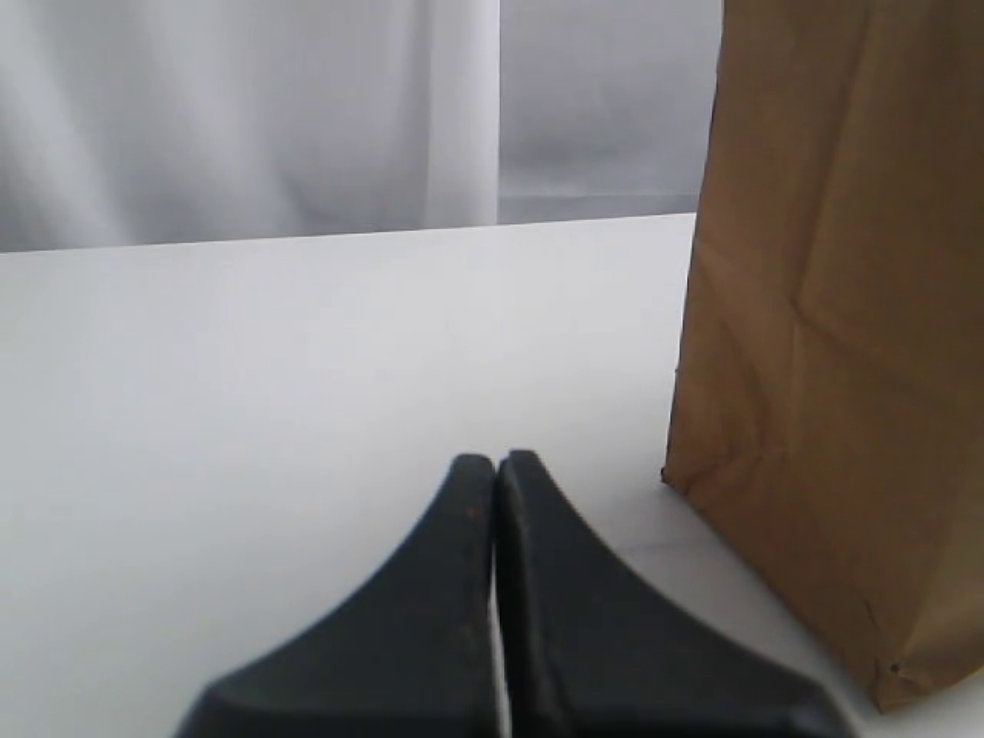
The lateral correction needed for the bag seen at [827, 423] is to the right.
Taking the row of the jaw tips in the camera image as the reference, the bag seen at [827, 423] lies above it.
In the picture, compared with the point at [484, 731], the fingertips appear higher.
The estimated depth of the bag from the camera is 268 mm.
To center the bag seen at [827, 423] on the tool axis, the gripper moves 117 mm to the right and 51 mm down.
